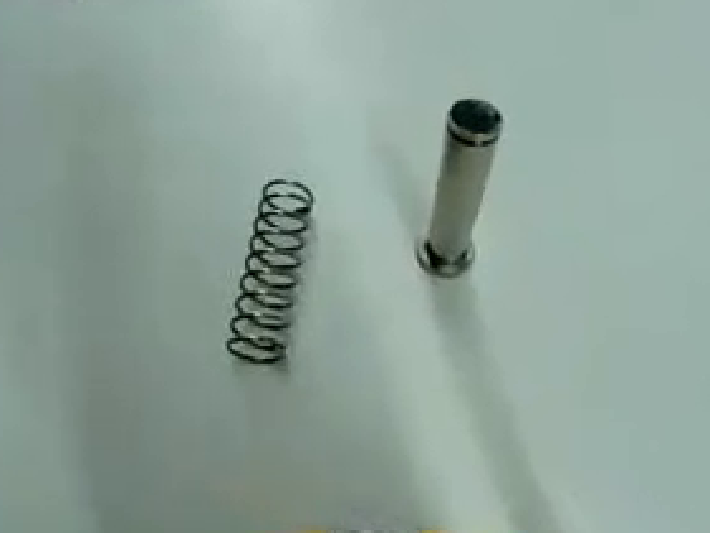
Estimate the camera's range to the point at [466, 104]. (in centimeters) -> About 10.3 cm.
For this image, determine the depth of the point at [418, 498]. (in centimeters) -> About 12.2 cm.
camera to the point at [693, 291] distance pls
(in centimeters) -> About 14.5 cm.
